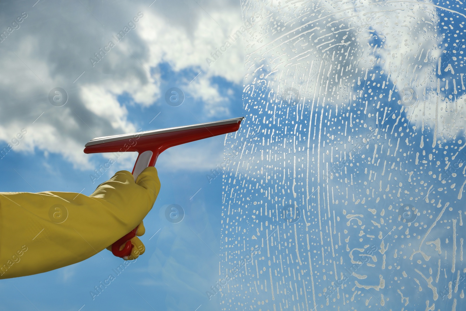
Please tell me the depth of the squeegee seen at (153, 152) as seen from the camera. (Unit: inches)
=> Approx. 18.5 in
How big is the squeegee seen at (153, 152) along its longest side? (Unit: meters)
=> Approx. 0.270 m
